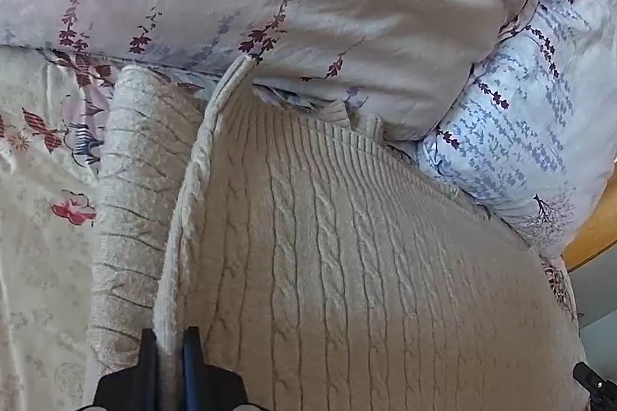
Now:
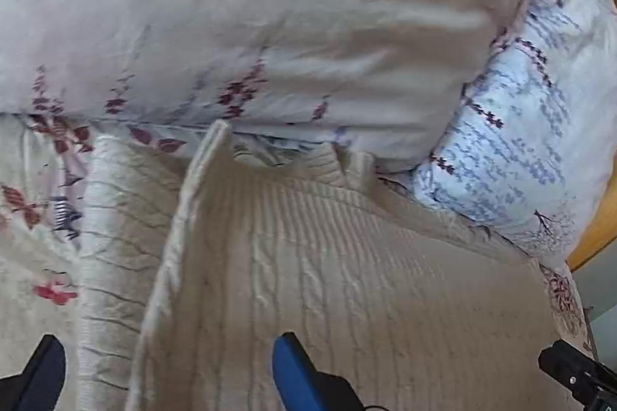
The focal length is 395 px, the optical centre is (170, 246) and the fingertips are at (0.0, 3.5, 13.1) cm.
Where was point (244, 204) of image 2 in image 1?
[262, 133]
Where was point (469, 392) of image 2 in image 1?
[469, 363]
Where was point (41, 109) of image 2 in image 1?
[67, 43]
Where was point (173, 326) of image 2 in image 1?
[191, 244]
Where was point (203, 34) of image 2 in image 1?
out of view
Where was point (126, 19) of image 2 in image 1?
out of view
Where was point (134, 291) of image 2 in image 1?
[153, 210]
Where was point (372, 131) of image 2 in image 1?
[383, 95]
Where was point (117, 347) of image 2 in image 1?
[133, 263]
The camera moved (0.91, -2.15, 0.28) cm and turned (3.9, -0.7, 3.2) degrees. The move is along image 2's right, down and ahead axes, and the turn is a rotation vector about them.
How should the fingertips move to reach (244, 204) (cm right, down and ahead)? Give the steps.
Same point in image 1: (262, 133)
Lens distortion: too large to triangulate
Estimated depth ~ 20.7 cm
Right of the camera = (x - centre x) * depth / focal length = (244 - 170) * 20.7 / 395 = 3.9 cm
Down from the camera = (y - centre y) * depth / focal length = (204 - 246) * 20.7 / 395 = -2.2 cm
Offset = (right, down, depth) - fingertips = (3.9, -2.2, 20.7) - (0.0, 3.5, 13.1) = (3.9, -5.7, 7.6) cm
Would the fingertips close on that exact spot? no
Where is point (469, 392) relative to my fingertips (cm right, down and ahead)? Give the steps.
Same point in image 1: (469, 363)
Lens distortion: too large to triangulate
Estimated depth ~ 18.6 cm
Right of the camera ~ 19.2 cm
Down from the camera ~ 9.4 cm
Offset = (right, down, depth) - fingertips = (19.2, 9.4, 18.6) - (0.0, 3.5, 13.1) = (19.2, 5.9, 5.5) cm
Would the fingertips close on that exact spot? no
